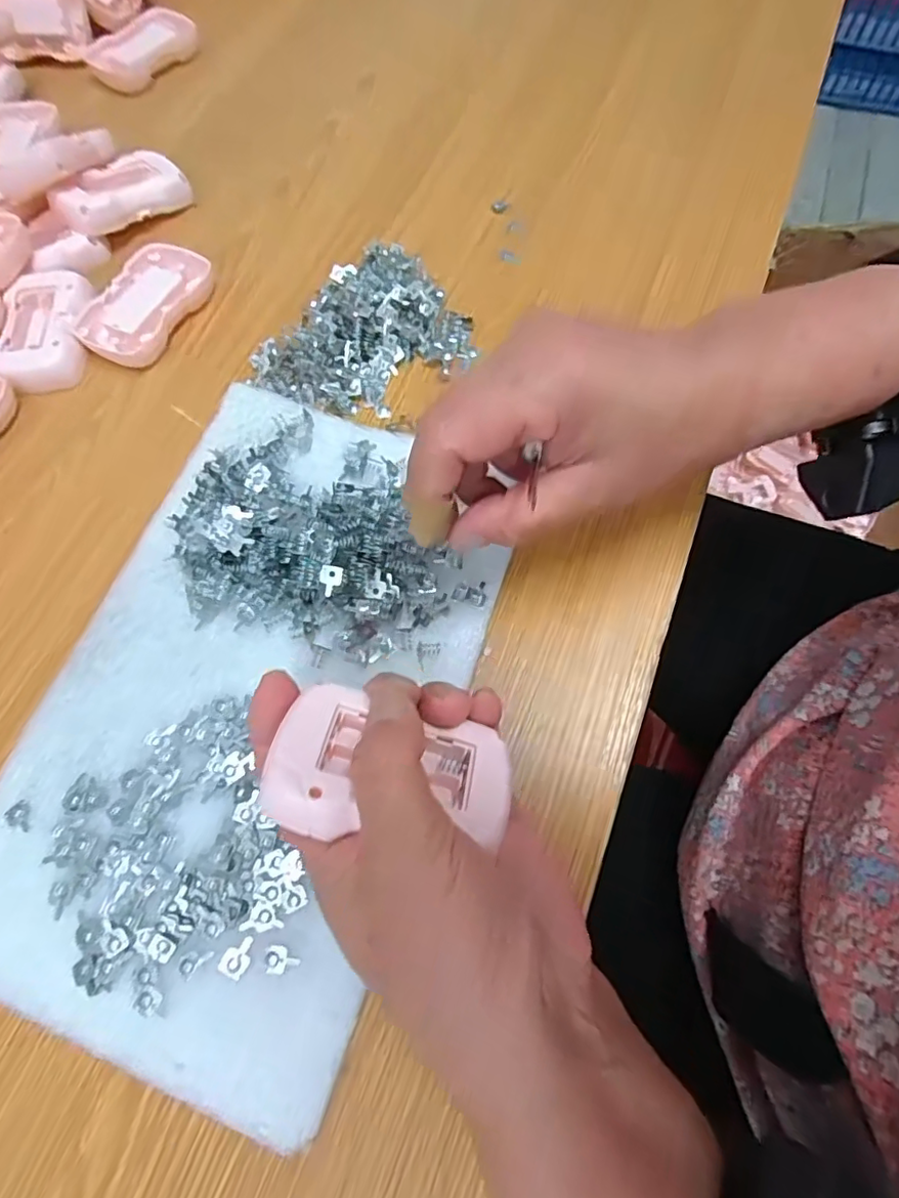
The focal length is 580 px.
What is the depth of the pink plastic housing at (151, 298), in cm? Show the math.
Opposite edges: (193, 251), (102, 358)
Physical span ≈ 8.9 cm
Span in the image = √((193 - 102)² + (358 - 251)²) = 140 px
Depth = focal length · physical span / span in the image = 580 · 8.9 / 140 = 36.9 cm
